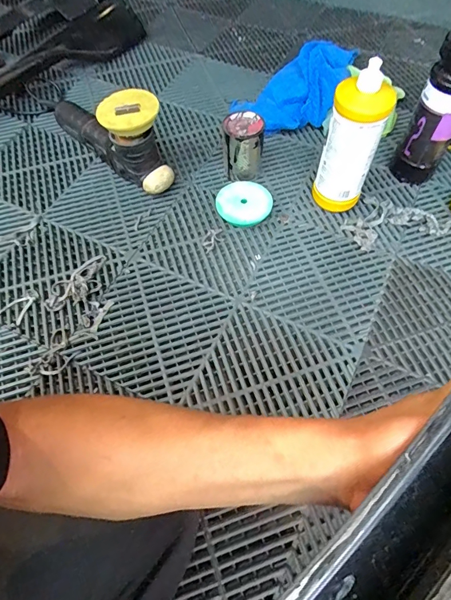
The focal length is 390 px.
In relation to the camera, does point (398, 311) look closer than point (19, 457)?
No

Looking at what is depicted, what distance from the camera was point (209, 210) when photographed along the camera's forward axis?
28.86 inches

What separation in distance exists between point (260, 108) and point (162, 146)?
22.2cm

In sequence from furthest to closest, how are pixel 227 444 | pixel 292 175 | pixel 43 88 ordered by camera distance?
pixel 43 88 > pixel 292 175 > pixel 227 444

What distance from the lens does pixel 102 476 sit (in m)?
0.256

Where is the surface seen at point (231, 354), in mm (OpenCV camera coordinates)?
(9, 80, 575)

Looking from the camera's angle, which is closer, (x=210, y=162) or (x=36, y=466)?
(x=36, y=466)

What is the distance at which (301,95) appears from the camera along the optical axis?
0.801m

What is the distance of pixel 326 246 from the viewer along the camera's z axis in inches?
26.40

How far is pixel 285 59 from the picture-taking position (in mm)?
968

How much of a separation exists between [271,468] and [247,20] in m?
1.188

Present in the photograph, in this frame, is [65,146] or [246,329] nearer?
[246,329]

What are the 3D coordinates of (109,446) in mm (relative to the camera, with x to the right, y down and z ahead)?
(-76, 96, 258)

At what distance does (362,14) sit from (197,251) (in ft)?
3.068

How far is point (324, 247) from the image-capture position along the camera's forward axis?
67.1 cm

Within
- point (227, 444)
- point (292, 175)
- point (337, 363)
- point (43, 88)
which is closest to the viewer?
point (227, 444)

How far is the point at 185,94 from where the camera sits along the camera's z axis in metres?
0.896

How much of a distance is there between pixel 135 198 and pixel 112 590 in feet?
1.945

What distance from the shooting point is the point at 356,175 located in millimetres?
633

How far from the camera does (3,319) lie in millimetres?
606

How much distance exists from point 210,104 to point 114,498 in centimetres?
83.2

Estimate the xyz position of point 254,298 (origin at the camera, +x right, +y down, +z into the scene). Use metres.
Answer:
(0.046, -0.003, 0.620)

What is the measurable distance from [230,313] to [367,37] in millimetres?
892
